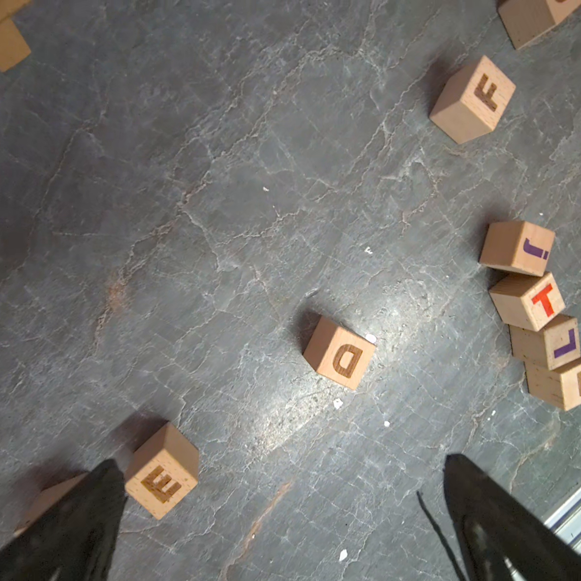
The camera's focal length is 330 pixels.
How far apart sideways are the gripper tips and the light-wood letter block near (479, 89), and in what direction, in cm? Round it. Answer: right: 12 cm
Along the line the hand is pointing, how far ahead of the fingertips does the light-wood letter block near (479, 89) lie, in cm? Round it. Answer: 16 cm
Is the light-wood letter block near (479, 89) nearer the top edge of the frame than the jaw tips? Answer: yes
